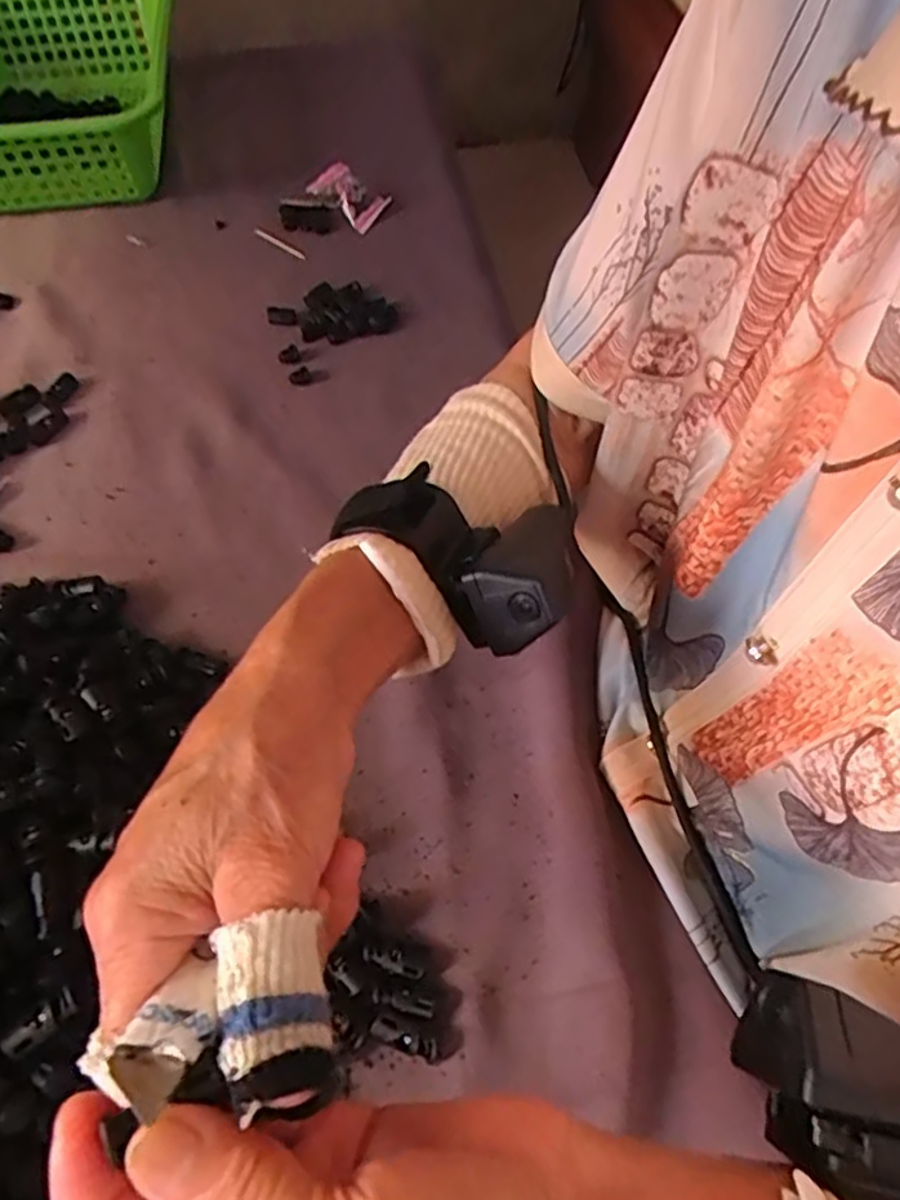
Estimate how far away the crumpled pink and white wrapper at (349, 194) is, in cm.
63.7
